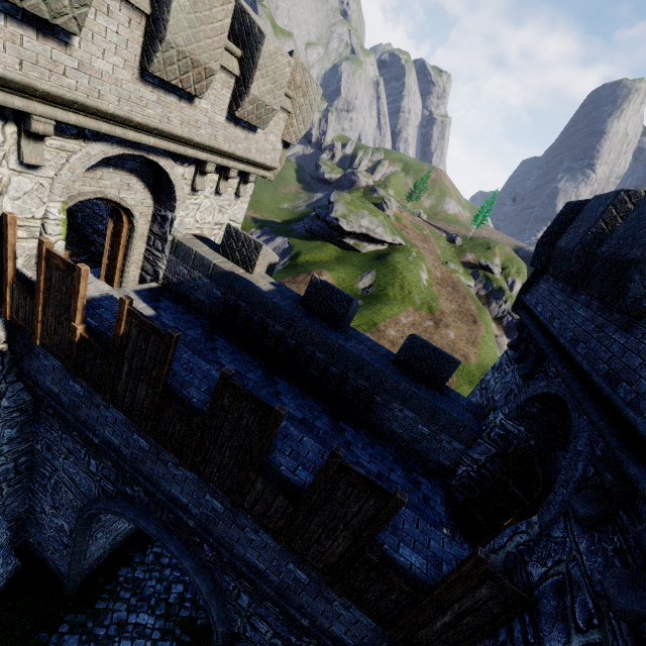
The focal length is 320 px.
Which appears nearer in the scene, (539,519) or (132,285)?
(539,519)

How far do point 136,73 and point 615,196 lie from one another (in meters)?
9.01

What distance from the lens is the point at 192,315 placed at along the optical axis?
371 inches

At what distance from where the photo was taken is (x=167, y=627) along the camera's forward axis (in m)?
11.1

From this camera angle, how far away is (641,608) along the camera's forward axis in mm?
2664

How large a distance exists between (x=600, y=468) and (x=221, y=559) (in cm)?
667

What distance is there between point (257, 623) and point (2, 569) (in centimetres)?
890

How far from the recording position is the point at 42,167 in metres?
5.91

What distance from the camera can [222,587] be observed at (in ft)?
24.2

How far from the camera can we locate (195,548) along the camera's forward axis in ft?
24.2

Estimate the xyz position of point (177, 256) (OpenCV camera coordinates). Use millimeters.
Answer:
(-4272, -1937, 9461)

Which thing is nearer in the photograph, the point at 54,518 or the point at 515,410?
the point at 515,410

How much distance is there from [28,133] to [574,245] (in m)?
9.92

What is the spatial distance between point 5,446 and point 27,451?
0.85 meters

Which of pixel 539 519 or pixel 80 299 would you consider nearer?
pixel 539 519

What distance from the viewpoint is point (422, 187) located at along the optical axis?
71.5 metres

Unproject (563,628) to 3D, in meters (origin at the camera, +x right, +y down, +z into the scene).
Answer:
(2.44, 3.09, 3.27)

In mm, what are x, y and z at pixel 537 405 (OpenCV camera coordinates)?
(4353, 1669, 6555)

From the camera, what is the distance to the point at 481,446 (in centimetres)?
741

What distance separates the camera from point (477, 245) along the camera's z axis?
6600 centimetres

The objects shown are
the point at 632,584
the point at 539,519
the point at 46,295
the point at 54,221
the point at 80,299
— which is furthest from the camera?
the point at 54,221

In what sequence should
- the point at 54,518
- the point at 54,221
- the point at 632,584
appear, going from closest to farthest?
the point at 632,584, the point at 54,221, the point at 54,518

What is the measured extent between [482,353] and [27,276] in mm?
39980
